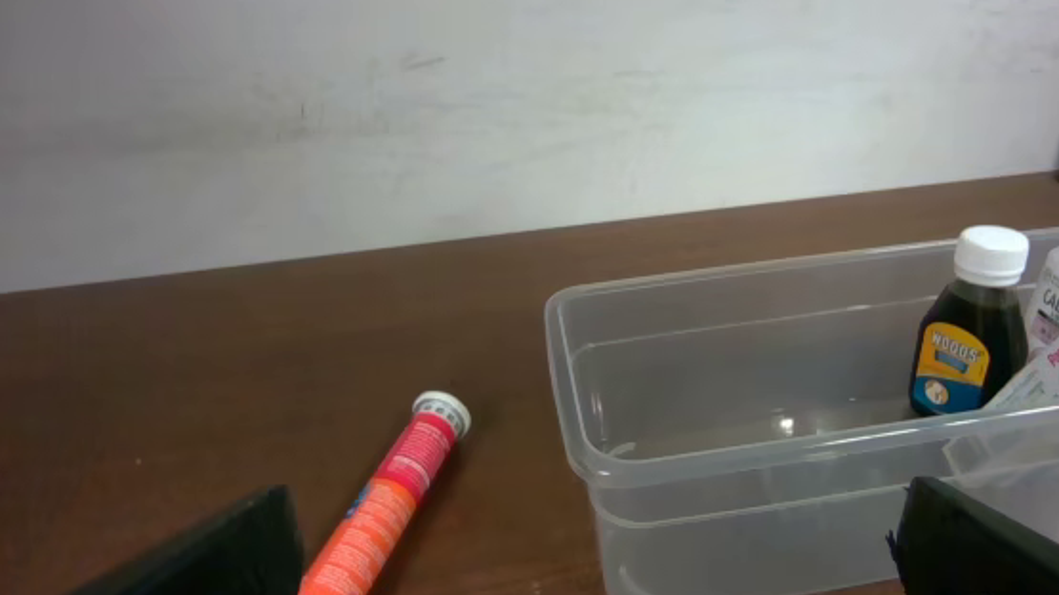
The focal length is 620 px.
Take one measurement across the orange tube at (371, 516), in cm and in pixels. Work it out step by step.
True span ≈ 2.5 cm
Opposite edges: (353, 506), (399, 534)
Span in pixels = √((399 − 353)² + (534 − 506)²) = 54 px
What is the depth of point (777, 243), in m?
0.581
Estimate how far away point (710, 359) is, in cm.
34.4
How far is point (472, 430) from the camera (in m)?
0.375
